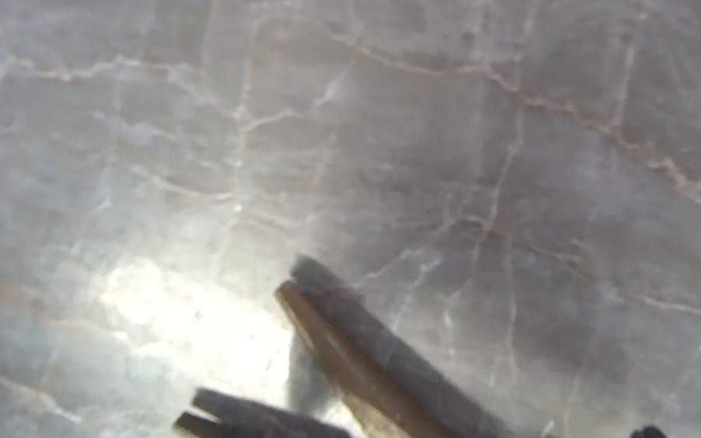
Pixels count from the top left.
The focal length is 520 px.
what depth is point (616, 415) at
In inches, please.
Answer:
The camera is 3.9 in from point (616, 415).
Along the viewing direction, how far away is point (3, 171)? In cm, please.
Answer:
About 10.6 cm.
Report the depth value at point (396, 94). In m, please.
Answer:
I'd say 0.087 m.
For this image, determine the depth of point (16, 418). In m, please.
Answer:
Approximately 0.125 m.
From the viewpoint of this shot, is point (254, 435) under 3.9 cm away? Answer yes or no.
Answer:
No
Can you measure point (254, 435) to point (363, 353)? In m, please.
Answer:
Roughly 0.022 m in a straight line.
